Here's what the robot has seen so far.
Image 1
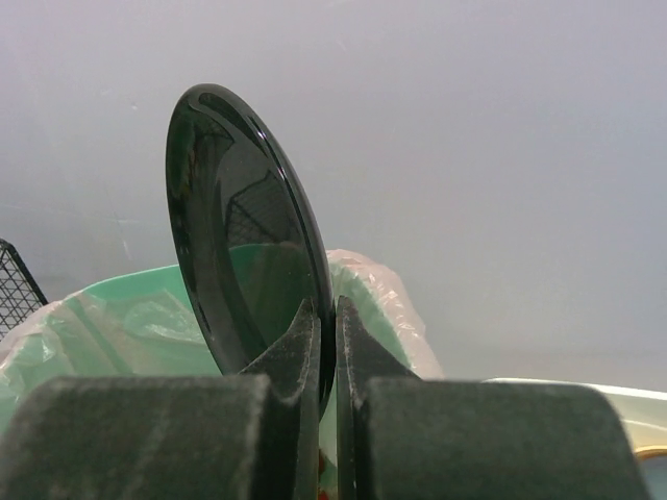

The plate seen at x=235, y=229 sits 189 millimeters from the camera.
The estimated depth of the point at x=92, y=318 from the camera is 259 millimeters.
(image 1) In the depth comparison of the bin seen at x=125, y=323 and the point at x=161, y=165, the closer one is the bin seen at x=125, y=323.
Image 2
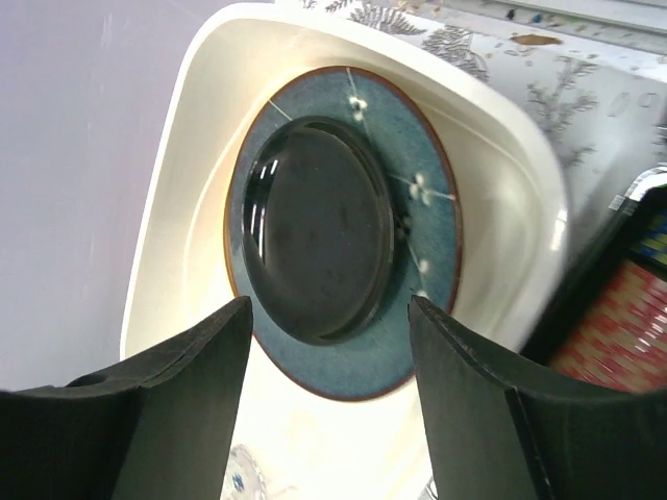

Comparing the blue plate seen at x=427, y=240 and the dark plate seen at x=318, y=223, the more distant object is the dark plate.
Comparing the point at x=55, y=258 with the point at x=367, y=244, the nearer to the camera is the point at x=367, y=244.
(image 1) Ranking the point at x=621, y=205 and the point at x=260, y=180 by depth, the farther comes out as the point at x=621, y=205.
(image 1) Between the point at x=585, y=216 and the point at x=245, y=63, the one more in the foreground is the point at x=245, y=63.
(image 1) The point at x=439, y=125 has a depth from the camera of 294 millimeters.
